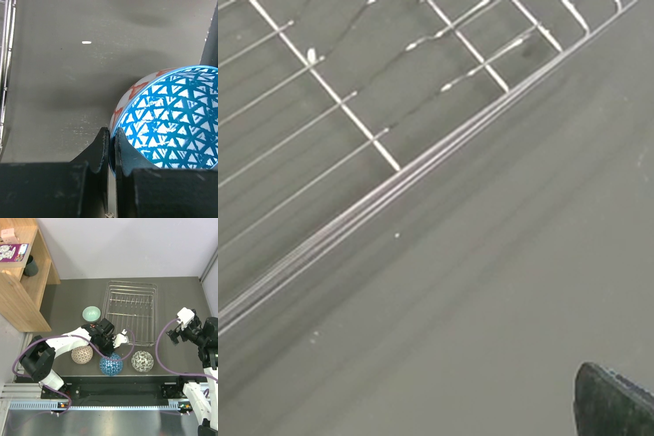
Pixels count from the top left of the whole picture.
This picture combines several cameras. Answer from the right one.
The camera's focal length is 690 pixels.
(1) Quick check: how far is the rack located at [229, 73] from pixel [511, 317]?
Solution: 23.6 centimeters
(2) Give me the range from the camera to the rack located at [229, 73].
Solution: 43.4 centimeters
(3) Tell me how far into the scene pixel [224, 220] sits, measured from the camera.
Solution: 39.6 centimeters
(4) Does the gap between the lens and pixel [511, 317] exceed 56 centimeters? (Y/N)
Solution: N
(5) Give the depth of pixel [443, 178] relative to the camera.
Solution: 46.7 centimeters
